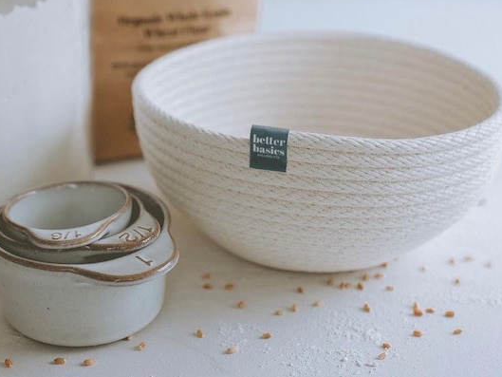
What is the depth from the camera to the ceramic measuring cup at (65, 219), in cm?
73.3
